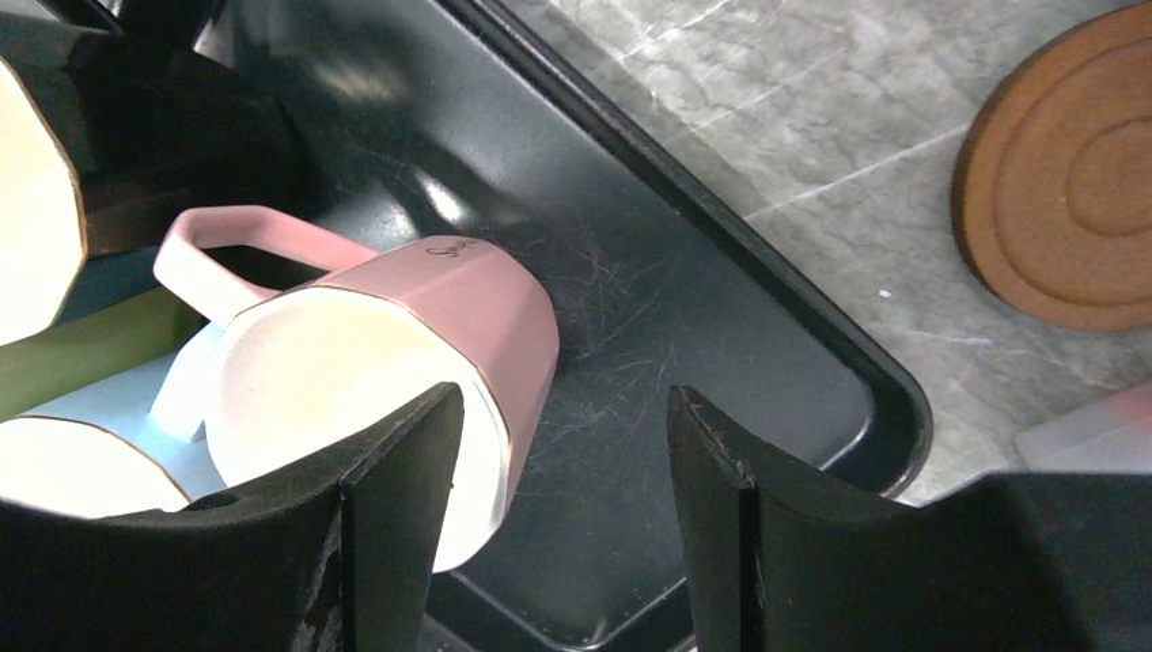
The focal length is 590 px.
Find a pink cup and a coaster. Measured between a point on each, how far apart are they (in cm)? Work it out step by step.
Pink cup: pixel (425, 313), depth ≈ 14.0 cm
Coaster: pixel (1053, 169), depth ≈ 20.2 cm
Offset across the image ≈ 20.6 cm
Depth offset = 20.2 - 14.0 = 6.2 cm
Distance = sqrt(offset across the image^2 + depth offset^2) = sqrt(20.6^2 + 6.2^2) = 21.5 cm
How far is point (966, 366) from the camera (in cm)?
23.7
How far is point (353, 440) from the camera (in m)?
0.102
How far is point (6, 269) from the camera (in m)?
0.143
